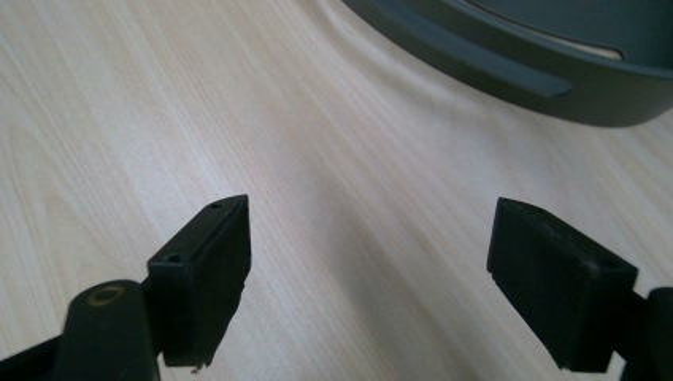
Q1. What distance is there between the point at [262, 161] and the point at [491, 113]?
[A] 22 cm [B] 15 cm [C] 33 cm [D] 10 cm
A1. D

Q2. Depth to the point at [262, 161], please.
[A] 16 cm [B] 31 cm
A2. A

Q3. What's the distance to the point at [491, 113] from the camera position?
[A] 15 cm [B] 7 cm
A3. A

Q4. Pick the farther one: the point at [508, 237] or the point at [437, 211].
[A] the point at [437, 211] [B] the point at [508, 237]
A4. A

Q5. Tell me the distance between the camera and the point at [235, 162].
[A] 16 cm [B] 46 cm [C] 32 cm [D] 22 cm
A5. A

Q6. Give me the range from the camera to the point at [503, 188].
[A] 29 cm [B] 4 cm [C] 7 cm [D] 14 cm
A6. D

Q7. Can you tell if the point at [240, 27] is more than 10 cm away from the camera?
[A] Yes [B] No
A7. A

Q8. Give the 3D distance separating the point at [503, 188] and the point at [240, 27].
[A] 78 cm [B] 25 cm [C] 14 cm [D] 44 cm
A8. C

